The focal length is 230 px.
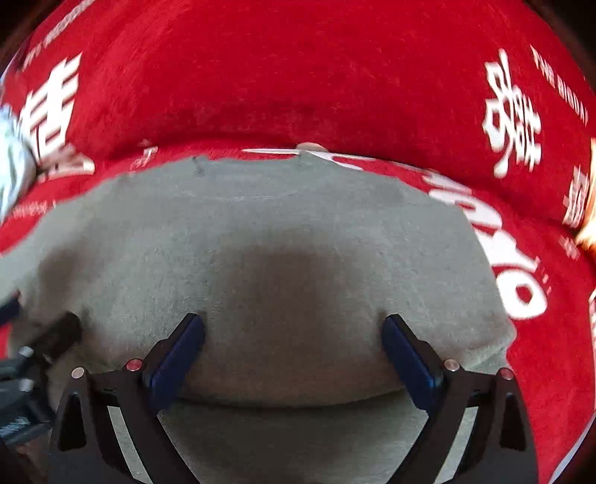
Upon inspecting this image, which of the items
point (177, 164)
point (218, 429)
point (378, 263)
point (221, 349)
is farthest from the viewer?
point (177, 164)

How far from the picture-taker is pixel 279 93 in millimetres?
207

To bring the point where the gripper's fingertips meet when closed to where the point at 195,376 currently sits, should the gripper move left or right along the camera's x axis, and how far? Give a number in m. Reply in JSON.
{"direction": "left", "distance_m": 0.046}

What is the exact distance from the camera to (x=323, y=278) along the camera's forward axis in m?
0.132

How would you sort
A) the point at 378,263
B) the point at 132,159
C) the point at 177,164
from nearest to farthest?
the point at 378,263
the point at 177,164
the point at 132,159

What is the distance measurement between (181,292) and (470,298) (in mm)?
190

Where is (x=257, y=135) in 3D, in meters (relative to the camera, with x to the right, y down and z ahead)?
(-0.044, -0.151, 0.260)

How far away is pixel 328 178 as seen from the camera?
20.6cm

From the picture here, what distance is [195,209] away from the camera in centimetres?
17.3

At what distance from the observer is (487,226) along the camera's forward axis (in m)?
0.204

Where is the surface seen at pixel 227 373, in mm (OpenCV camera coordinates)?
(-30, 55, 92)

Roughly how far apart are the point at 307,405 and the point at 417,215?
17.0cm

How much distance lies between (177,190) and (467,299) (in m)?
0.255

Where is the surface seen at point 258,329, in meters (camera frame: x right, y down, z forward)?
(-0.017, 0.037, 0.109)

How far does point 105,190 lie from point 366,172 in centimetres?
29.7

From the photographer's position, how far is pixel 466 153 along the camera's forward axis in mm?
225

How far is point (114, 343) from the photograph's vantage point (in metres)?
0.094

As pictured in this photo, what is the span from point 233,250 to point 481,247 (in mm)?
208

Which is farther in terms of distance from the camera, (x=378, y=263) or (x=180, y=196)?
(x=180, y=196)

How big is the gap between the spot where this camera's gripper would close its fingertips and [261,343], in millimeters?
30

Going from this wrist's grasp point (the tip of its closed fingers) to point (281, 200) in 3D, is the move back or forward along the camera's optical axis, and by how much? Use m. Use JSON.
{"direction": "forward", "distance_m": 0.053}

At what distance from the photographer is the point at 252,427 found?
78mm

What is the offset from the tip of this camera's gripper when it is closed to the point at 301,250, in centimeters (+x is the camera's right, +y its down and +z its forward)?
(0.5, -3.9, 1.7)

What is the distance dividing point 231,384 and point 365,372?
0.062 m

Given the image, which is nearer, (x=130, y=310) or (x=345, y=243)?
(x=130, y=310)

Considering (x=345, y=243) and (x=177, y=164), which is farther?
(x=177, y=164)

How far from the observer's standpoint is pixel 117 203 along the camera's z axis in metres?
0.178
